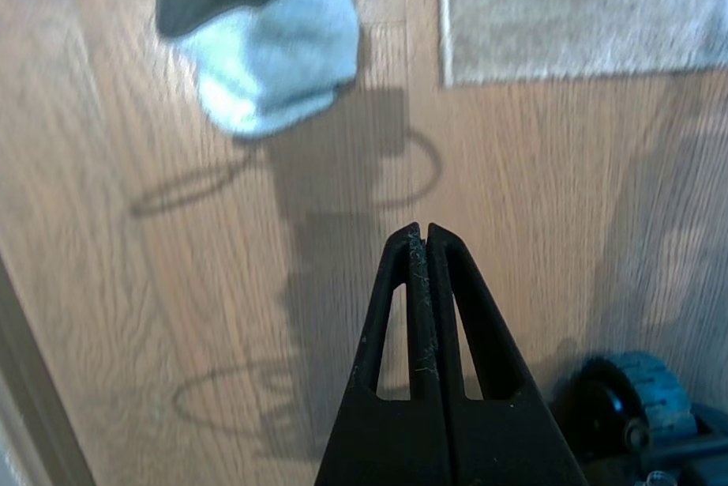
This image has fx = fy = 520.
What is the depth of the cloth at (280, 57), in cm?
38.1
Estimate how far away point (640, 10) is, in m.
0.441
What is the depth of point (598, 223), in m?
0.538
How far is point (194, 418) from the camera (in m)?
0.556
